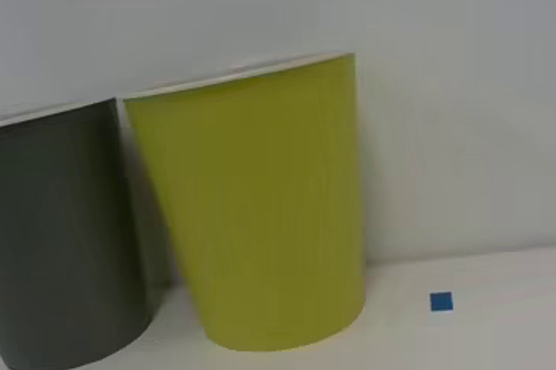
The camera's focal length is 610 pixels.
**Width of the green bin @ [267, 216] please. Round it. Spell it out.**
Seventeen centimetres.

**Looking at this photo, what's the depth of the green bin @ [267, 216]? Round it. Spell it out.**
Forty-eight centimetres.

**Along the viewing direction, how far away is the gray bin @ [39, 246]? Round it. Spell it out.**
Fifty-two centimetres.

